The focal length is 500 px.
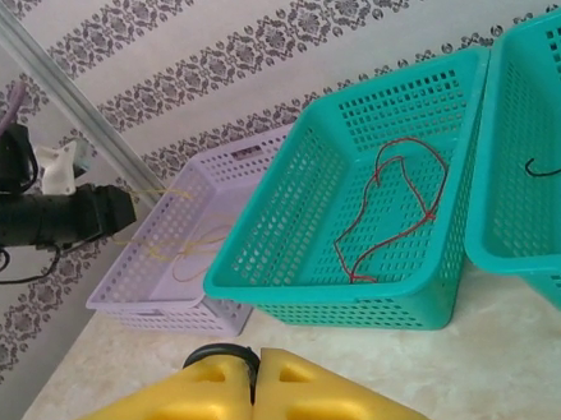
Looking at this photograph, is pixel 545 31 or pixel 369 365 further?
pixel 545 31

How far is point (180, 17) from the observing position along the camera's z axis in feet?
2.41

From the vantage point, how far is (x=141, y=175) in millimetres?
1033

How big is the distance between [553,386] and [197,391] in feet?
1.26

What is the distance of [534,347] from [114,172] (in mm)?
827

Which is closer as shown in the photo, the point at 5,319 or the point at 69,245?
the point at 69,245

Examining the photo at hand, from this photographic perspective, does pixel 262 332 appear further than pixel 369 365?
Yes

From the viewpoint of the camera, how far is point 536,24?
1.784 feet

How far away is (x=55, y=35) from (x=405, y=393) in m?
0.80

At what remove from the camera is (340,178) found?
0.71 metres

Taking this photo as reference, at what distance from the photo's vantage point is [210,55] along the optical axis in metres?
0.77

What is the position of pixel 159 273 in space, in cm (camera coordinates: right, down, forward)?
(-19.8, 10.4, 81.4)

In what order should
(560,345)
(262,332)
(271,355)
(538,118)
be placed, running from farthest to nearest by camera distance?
(262,332)
(538,118)
(560,345)
(271,355)

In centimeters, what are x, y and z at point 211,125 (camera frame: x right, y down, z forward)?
(-12.2, -14.9, 88.0)

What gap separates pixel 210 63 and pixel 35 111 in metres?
0.36

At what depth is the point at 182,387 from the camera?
7.6 centimetres

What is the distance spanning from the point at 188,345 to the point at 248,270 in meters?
0.16

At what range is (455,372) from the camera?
16.89 inches

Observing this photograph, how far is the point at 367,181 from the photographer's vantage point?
66.5 centimetres

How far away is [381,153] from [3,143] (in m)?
0.47

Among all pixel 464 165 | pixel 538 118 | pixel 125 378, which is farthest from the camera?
pixel 125 378

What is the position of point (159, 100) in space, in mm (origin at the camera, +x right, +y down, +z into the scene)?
(-217, -196, 881)

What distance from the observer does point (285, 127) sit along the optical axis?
0.76 meters
